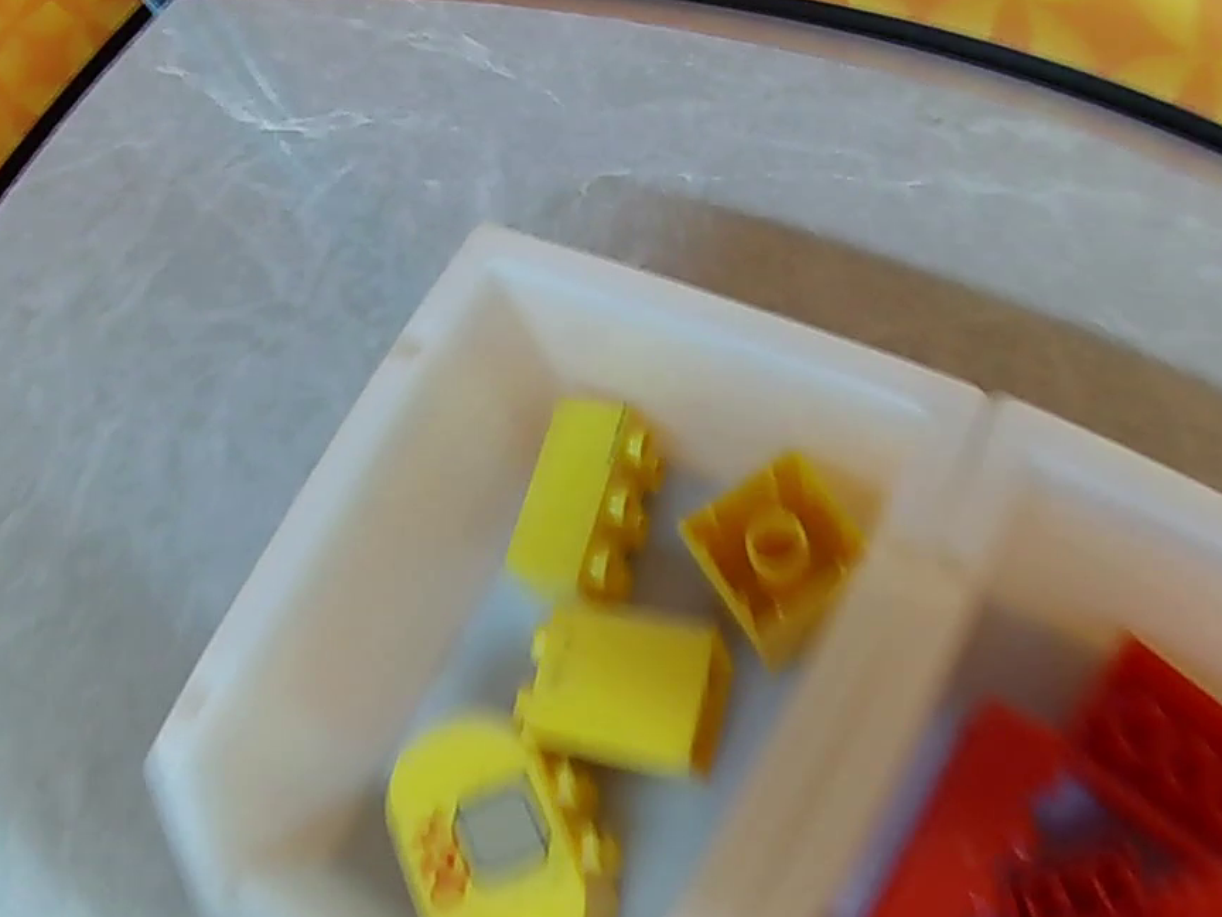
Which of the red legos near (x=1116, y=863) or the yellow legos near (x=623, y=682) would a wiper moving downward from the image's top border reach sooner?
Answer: the yellow legos
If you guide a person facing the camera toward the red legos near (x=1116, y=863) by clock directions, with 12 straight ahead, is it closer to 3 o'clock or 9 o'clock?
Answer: 9 o'clock
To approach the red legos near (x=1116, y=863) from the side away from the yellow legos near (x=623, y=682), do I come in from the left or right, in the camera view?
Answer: right
